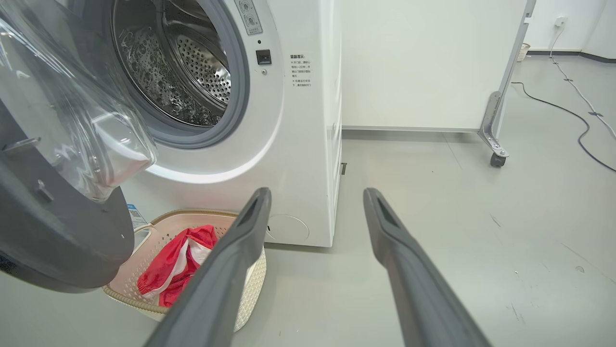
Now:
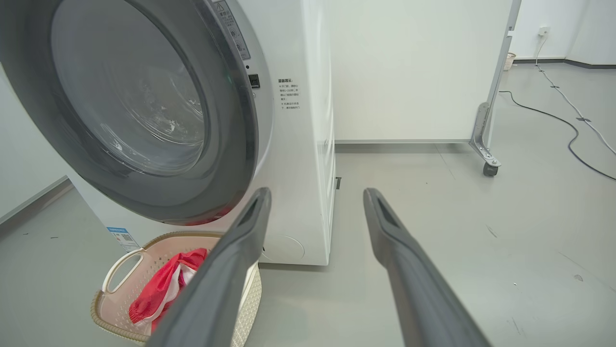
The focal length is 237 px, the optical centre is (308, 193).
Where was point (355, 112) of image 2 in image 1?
[363, 97]
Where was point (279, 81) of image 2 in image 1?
[291, 57]
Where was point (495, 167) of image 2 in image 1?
[503, 158]
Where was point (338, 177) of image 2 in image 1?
[343, 163]
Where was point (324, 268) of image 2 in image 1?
[327, 250]
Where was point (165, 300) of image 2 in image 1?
[173, 273]
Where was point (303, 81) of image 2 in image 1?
[315, 58]
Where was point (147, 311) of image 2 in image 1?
[155, 283]
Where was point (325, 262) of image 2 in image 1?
[329, 244]
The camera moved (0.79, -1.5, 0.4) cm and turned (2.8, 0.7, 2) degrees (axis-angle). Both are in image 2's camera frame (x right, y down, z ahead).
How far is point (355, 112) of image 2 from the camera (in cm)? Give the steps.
Match in image 1: (363, 97)
Lens distortion: small
Corrected for the turn = (363, 97) rotated by (-2.8, -0.7, -2) degrees = (356, 109)
Shift in y = 109 - 112 = -3 px, too small to triangulate
Estimated depth ≈ 97.5 cm
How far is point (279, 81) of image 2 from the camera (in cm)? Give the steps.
Match in image 1: (291, 57)
Lens distortion: small
Corrected for the turn = (291, 57) rotated by (-2.8, -0.7, -2) degrees = (284, 73)
Shift in y = 73 - 81 = -8 px, too small to triangulate
Estimated depth ≈ 35.4 cm
